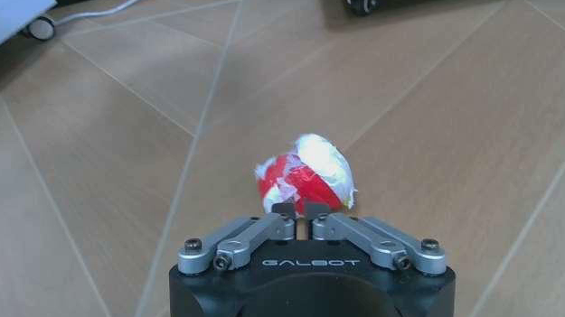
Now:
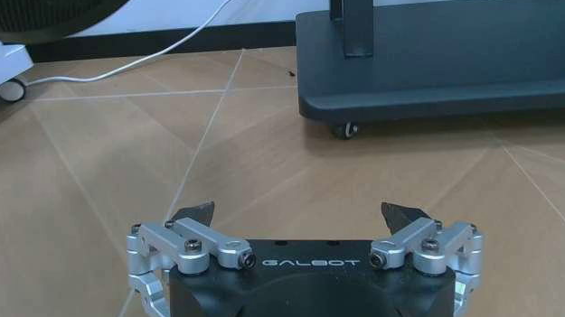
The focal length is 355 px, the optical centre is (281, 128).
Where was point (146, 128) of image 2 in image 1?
[175, 39]
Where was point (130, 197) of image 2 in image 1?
[174, 88]
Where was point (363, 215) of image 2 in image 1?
[388, 67]
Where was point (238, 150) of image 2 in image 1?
[264, 40]
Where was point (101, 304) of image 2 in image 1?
[170, 158]
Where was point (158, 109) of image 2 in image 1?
[182, 23]
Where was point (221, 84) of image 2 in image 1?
out of view
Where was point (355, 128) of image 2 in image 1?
[373, 2]
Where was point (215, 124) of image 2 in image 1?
[238, 25]
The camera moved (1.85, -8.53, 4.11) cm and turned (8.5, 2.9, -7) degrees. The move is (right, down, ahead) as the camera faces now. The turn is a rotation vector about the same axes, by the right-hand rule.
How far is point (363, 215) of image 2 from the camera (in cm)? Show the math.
Same point in image 1: (388, 67)
Lens distortion: small
With the camera's turn undone = (388, 67) rotated by (-8.5, -2.9, 7) degrees = (371, 133)
Disparity in y = 133 - 215 = -82 px
Pixels from centre = 133 - 128 = 5 px
Depth = (focal length × move down - pixels from centre × move ahead) / disparity = (355 × (-8.53) - 5 × 4.11) / (-82) = (-3028.15 - 20.55) / (-82) = -3048.7 / (-82) = 37.2 cm
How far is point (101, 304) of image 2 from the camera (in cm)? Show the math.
Same point in image 1: (170, 158)
Lens distortion: small
With the camera's turn undone = (170, 158) rotated by (-8.5, -2.9, 7) degrees = (141, 197)
Disparity in y = 197 - 304 = -107 px
Pixels from centre = 197 - 128 = 69 px
Depth = (focal length × move down - pixels from centre × move ahead) / disparity = (355 × (-8.53) - 69 × 4.11) / (-107) = (-3028.15 - 283.59) / (-107) = -3311.74 / (-107) = 31.0 cm
